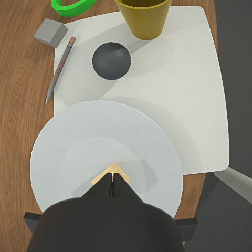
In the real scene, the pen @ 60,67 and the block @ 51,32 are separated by 0.071 m, point to point.
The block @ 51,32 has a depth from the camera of 0.258 m.
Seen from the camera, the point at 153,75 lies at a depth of 0.256 m.
